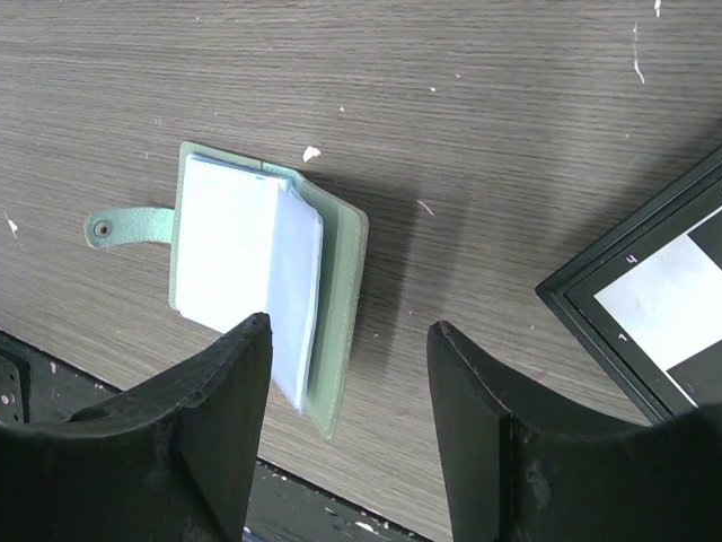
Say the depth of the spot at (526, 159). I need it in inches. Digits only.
7.8
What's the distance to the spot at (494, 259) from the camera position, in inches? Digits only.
8.4
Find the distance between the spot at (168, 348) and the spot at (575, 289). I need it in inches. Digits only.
10.1
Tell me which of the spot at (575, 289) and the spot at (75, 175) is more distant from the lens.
spot at (75, 175)
